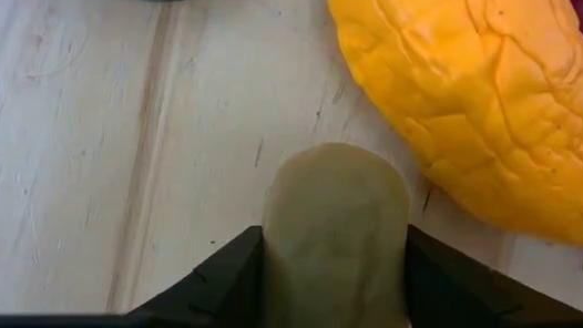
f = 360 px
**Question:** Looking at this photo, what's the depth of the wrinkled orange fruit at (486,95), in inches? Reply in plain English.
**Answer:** The estimated depth of the wrinkled orange fruit at (486,95) from the camera is 3.3 in.

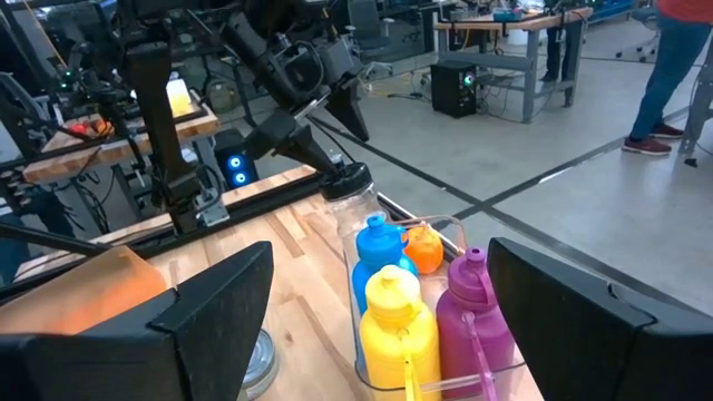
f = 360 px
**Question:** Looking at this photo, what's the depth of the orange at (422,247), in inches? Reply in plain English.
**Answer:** The estimated depth of the orange at (422,247) from the camera is 22.4 in.

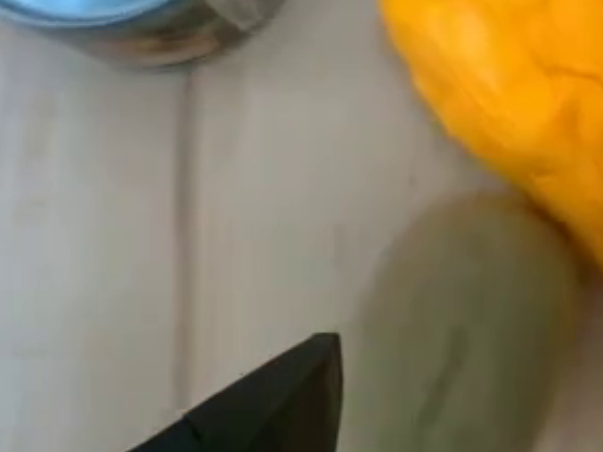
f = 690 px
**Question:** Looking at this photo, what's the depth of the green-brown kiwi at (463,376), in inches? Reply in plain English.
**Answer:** The estimated depth of the green-brown kiwi at (463,376) from the camera is 5.5 in.

